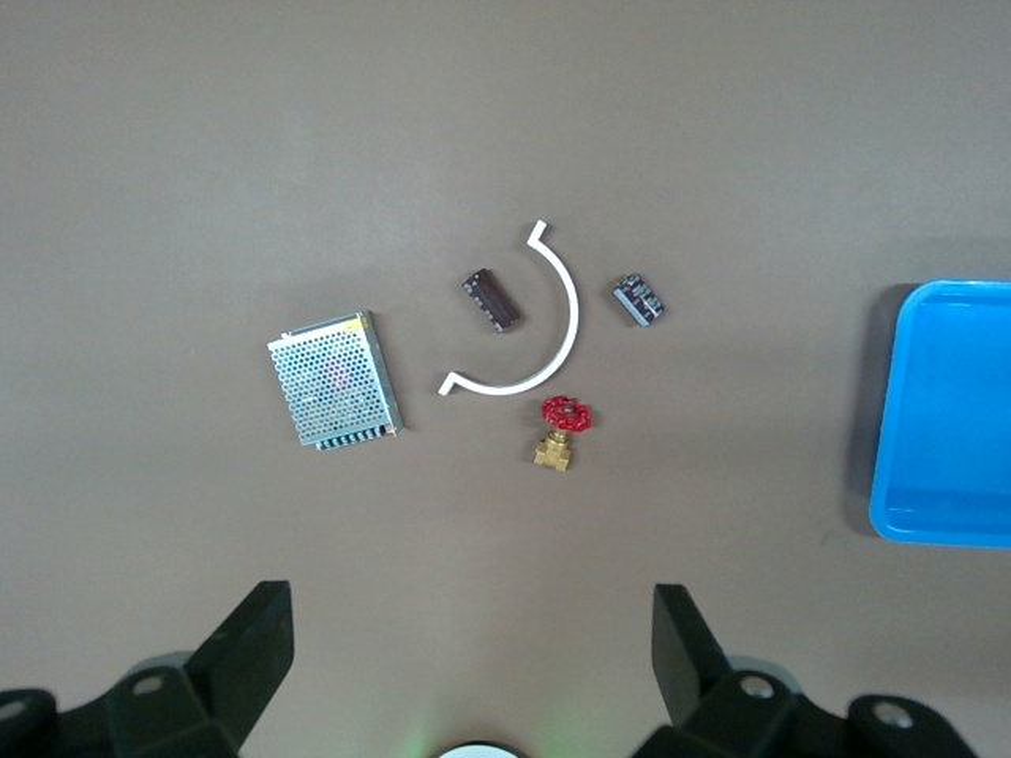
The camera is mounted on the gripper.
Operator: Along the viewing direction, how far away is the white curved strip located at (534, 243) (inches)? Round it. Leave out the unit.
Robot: 23
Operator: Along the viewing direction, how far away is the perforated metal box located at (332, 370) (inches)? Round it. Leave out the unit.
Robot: 24
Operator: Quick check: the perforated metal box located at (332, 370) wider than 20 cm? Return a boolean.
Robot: false
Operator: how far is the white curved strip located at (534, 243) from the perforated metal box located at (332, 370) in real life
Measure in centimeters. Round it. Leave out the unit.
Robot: 24
